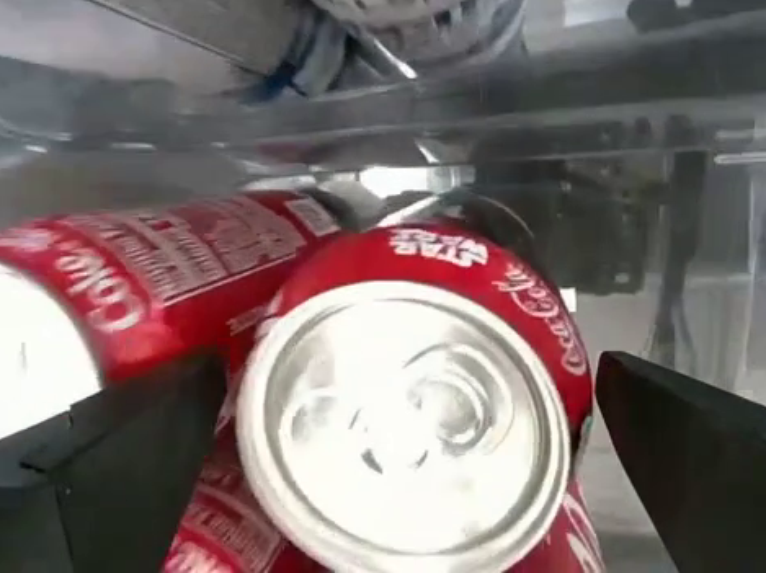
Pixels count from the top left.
(1) I want to know how far the can located at (417, 395) is from the camera. Roughly is fine.
Solution: Depth: 9 centimeters.
